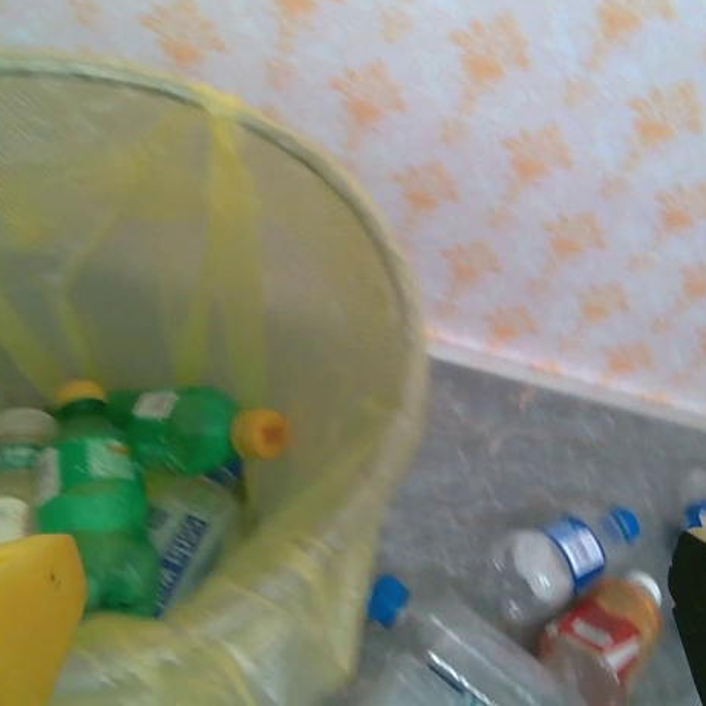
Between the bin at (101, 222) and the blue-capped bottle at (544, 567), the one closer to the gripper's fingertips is the bin.
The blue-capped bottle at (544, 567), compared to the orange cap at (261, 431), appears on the right side in the image.
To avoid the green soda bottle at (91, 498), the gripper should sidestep right.
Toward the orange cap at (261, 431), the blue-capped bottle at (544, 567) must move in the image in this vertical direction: up.
